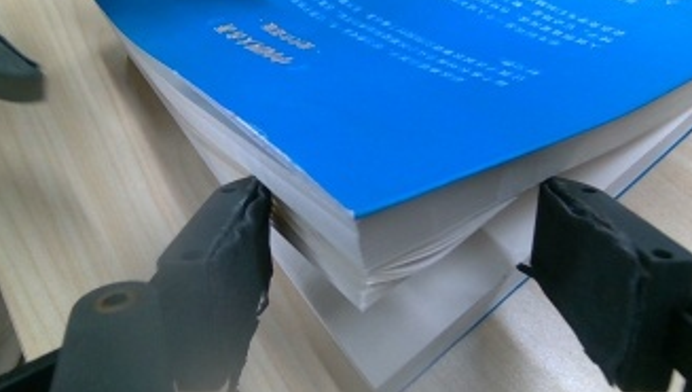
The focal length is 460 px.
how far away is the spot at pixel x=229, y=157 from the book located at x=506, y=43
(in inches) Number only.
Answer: 2.8
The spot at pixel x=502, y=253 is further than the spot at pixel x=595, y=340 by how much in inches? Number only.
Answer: 1.7
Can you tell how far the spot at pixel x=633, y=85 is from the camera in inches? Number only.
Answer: 3.6
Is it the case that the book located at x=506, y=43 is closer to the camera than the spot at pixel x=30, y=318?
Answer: yes
